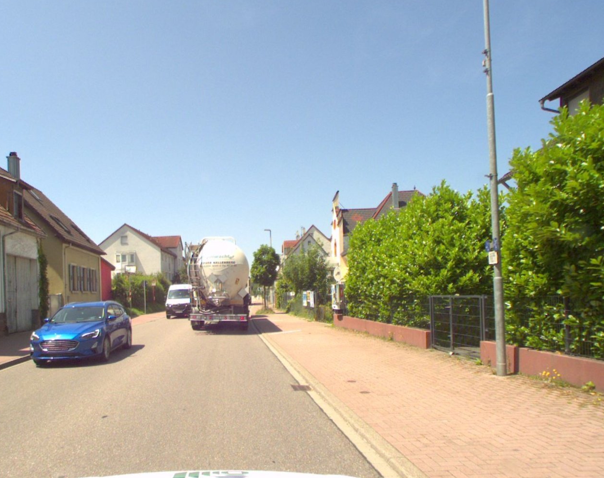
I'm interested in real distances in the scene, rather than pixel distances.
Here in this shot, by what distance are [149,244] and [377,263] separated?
57271 mm

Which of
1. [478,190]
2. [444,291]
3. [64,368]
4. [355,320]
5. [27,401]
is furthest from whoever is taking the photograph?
[355,320]

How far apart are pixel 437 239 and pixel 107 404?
926 cm

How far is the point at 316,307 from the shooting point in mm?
25078

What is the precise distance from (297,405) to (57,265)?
885 inches

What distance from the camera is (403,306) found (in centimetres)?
1372

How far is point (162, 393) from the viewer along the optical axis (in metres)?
6.94

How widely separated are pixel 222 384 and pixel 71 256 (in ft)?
72.1

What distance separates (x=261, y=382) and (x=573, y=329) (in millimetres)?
4691

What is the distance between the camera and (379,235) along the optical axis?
16360 mm

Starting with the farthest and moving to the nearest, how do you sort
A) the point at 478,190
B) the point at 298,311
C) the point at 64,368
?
the point at 298,311 > the point at 478,190 > the point at 64,368

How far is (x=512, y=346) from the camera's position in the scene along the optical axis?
871cm

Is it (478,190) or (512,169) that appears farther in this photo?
(478,190)

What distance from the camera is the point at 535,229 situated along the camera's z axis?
742 cm

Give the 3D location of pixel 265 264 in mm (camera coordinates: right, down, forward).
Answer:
(-2976, 1931, 35046)

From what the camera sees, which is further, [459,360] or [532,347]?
[459,360]

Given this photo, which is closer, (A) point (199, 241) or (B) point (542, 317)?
(B) point (542, 317)

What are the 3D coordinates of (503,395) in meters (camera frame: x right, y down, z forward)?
(2.62, 2.12, 6.84)

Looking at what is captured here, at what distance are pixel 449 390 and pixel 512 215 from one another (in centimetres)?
342

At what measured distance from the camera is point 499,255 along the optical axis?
857 cm

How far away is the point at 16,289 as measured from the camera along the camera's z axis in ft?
60.9

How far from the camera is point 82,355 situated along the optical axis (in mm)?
9994

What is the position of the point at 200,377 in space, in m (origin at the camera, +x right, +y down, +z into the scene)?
(-1.94, 2.56, 8.39)
